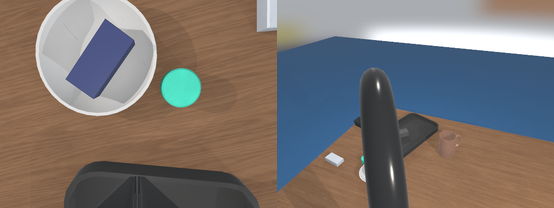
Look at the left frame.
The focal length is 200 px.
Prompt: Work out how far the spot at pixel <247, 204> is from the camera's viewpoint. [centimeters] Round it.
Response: 21 cm

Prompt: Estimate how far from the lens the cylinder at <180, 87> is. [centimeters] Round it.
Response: 18 cm

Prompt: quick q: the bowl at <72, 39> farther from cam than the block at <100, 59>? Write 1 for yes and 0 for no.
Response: 1

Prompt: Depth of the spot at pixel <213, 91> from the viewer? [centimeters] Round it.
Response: 20 cm

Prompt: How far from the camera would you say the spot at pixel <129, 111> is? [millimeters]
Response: 210 mm

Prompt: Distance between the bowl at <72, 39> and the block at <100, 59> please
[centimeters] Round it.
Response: 5 cm

